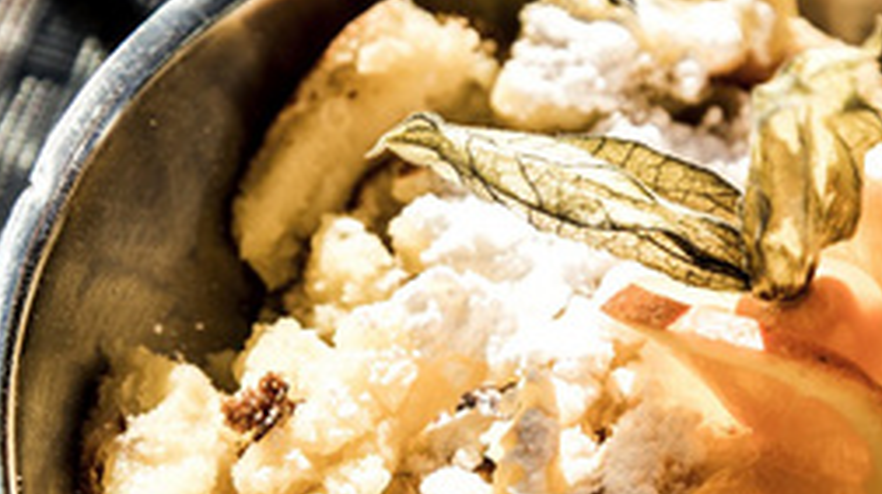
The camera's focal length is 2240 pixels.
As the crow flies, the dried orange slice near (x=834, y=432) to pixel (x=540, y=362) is 4.0 centimeters.
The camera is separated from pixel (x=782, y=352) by 26.8 centimeters.
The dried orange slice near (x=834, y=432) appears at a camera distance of 27.3 centimeters.
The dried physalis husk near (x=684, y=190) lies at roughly 28.7 centimeters from the camera.
